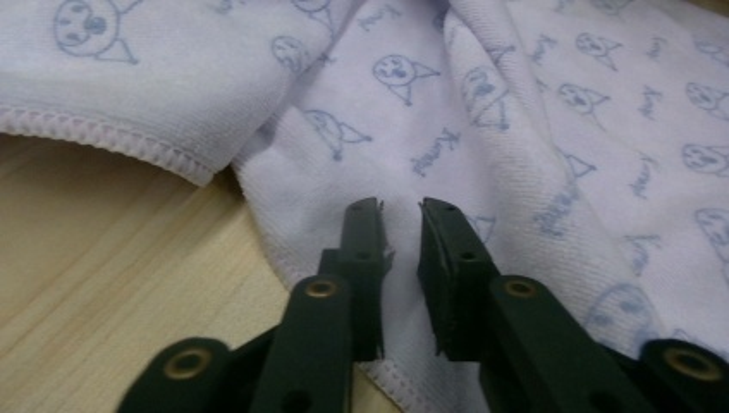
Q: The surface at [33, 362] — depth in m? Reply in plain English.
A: Close to 0.095 meters.
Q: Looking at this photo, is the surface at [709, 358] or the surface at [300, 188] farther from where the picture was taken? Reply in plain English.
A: The surface at [300, 188] is deeper.
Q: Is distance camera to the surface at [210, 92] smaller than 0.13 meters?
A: Yes.
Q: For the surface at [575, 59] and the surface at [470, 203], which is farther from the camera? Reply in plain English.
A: The surface at [575, 59] sits farther back.
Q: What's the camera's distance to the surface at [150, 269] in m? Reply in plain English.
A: I'd estimate 0.113 meters.
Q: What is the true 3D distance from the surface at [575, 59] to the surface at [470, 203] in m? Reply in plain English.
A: Somewhere around 0.140 meters.
